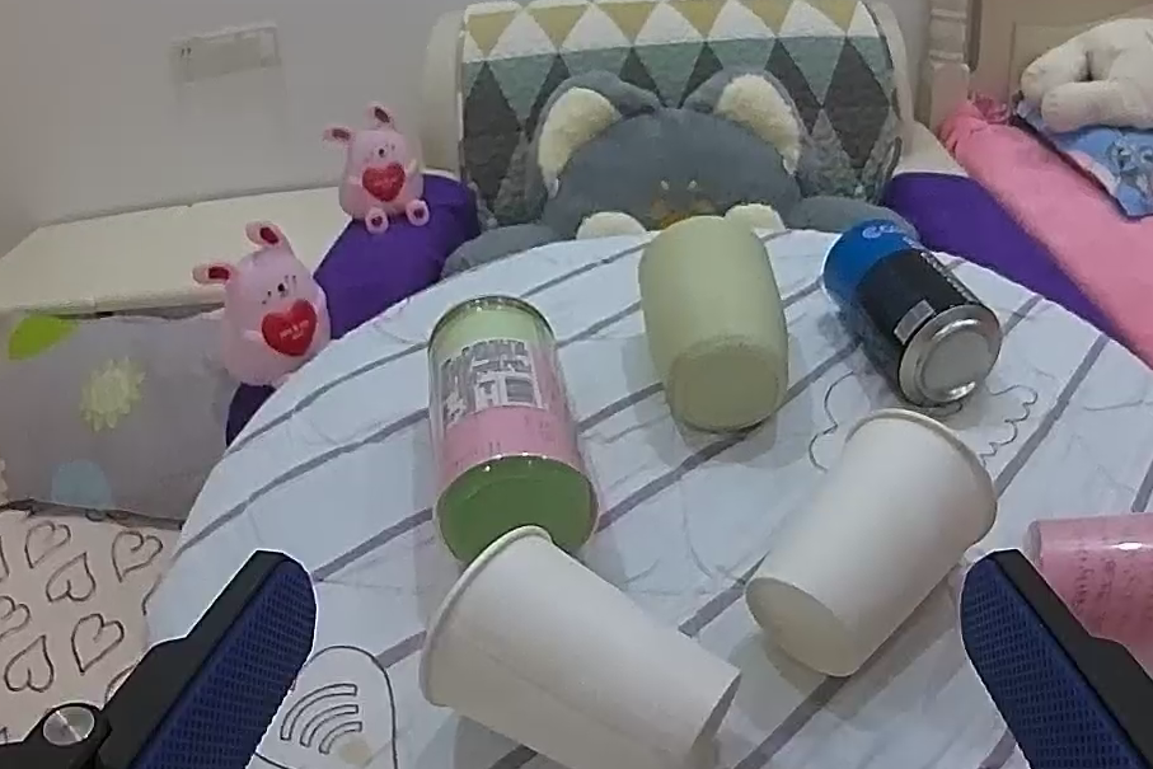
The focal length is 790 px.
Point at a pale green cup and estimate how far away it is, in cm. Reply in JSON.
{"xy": [713, 328], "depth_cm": 37.2}
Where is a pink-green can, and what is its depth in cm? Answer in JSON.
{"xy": [511, 428], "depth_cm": 29.9}
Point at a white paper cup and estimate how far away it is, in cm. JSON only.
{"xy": [580, 676], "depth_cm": 21.3}
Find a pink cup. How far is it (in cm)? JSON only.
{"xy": [1120, 582], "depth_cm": 22.5}
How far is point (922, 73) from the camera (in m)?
1.238
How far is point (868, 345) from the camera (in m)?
0.427
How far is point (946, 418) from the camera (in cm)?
38.6
